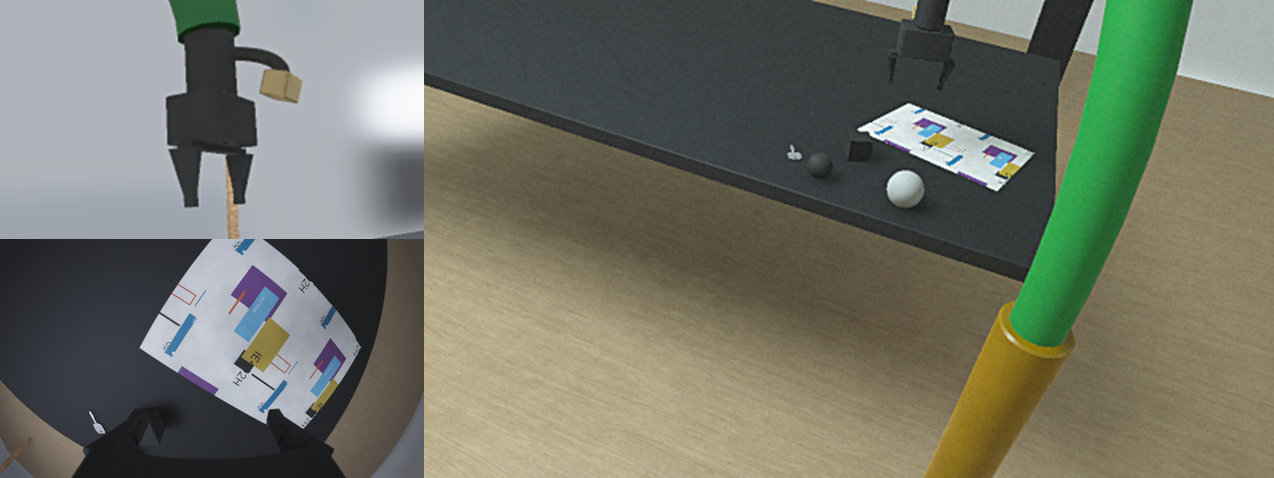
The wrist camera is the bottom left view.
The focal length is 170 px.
| more remote of the cube at <153, 427> and the key at <97, 425> | the key |
| closer: the point at <251, 253> or the point at <127, 374> | the point at <251, 253> |
| sensor-to-point at <152, 263> distance | 175 millimetres |
